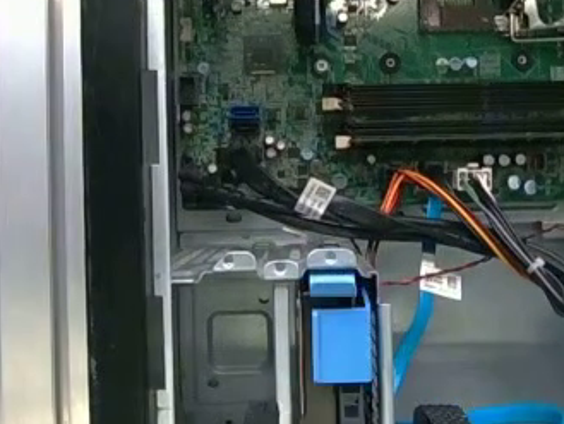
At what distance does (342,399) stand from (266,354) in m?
0.155

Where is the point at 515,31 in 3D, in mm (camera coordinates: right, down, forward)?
(130, -100, 369)

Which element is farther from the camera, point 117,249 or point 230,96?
point 230,96

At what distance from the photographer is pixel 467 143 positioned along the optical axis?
36.4cm

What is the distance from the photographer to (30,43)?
1.321 ft

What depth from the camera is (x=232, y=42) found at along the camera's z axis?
0.377 meters

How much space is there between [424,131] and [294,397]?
17.4 centimetres

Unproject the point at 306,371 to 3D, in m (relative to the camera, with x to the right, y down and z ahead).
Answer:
(0.009, 0.057, 0.247)

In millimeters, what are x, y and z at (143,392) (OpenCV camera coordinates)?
(-45, 59, 229)

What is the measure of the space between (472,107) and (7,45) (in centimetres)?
27.2

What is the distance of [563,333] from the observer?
39.9cm

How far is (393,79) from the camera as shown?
37.8cm

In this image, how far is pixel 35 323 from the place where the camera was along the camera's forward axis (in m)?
0.408

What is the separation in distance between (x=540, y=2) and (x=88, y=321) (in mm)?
298

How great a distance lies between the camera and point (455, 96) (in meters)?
0.367

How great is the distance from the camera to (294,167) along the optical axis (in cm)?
37.8

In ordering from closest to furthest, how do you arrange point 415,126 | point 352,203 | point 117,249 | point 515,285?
point 117,249
point 352,203
point 415,126
point 515,285

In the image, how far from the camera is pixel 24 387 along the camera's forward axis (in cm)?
40.9

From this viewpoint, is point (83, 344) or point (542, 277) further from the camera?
point (83, 344)

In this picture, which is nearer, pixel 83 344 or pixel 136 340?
pixel 136 340

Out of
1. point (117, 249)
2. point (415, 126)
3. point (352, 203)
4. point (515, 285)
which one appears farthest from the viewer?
point (515, 285)

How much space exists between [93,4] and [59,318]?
0.237 meters

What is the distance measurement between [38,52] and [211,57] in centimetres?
10.8
